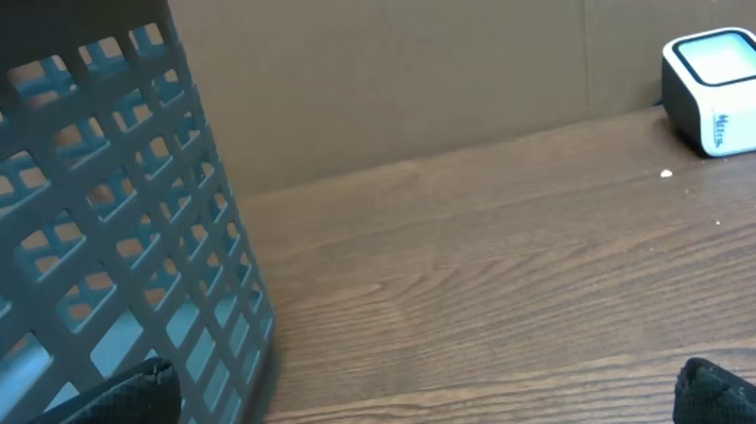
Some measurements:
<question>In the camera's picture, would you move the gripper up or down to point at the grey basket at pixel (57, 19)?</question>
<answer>Up from the camera's view.</answer>
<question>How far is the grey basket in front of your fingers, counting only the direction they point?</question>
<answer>Still 4.4in.</answer>
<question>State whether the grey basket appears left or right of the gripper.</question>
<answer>Left for the grey basket.</answer>
